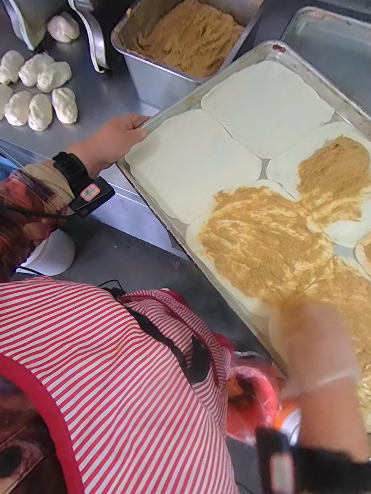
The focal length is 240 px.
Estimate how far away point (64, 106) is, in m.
0.61
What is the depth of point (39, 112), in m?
0.61
